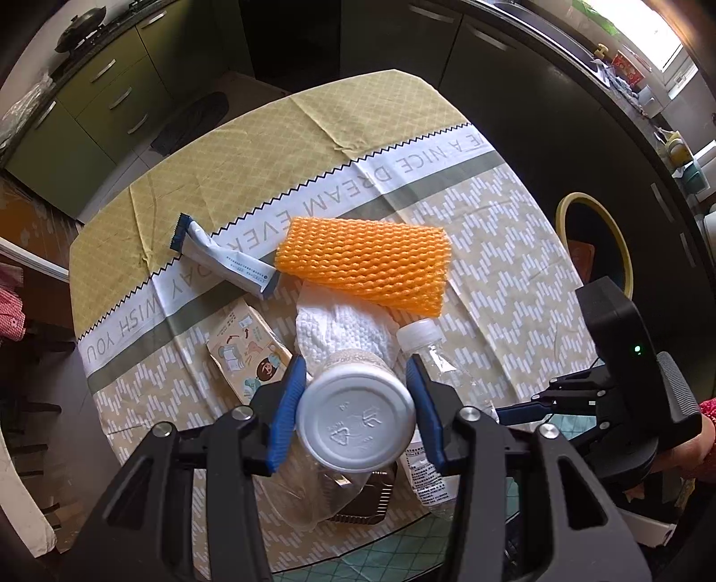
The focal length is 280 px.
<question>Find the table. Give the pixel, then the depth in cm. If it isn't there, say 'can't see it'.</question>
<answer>column 501, row 278, 25.0 centimetres</answer>
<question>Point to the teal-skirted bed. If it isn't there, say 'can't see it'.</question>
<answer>can't see it</answer>
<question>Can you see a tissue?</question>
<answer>yes</answer>
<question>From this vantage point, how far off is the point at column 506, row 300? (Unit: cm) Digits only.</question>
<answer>24.6</answer>
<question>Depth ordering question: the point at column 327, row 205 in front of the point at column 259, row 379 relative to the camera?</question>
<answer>no</answer>
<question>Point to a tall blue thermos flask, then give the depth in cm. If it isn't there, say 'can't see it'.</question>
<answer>can't see it</answer>
